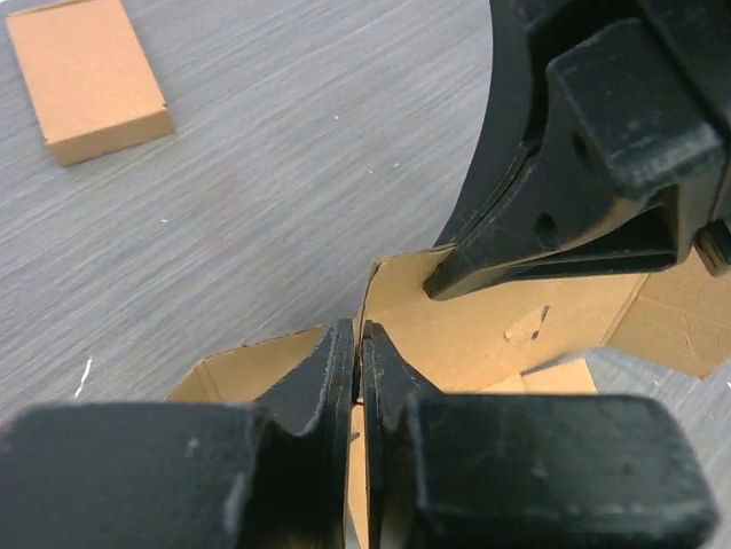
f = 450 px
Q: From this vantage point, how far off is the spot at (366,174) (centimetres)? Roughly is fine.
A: 34 cm.
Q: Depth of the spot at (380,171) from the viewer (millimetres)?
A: 345 mm.
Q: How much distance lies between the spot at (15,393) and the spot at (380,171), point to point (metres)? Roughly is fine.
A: 0.28 m.
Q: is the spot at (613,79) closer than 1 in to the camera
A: No.
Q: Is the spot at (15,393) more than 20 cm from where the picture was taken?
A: Yes.
